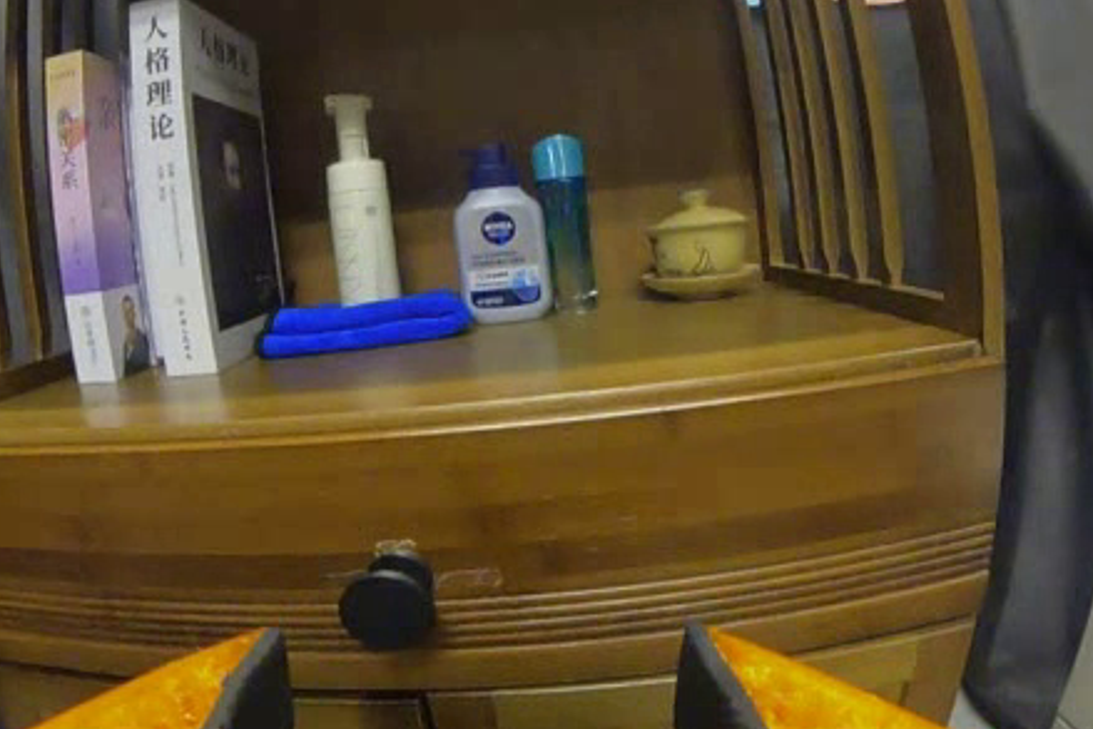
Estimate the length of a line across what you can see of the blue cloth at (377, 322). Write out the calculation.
Real span ≈ 13.1 cm
Edges: (265, 335), (468, 313)
Span in the image = √((468 - 265)² + (335 - 313)²) = 204 px
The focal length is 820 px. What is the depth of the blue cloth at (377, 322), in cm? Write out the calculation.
Distance = focal length × real span / span in the image = 820 × 13.1 / 204 = 52.7 cm
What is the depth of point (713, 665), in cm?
12.2
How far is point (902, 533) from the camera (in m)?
0.315
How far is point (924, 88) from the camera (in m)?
0.314
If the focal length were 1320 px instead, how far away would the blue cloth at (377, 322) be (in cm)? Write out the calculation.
Distance = focal length × real span / span in the image = 1320 × 13.1 / 204 = 84.8 cm
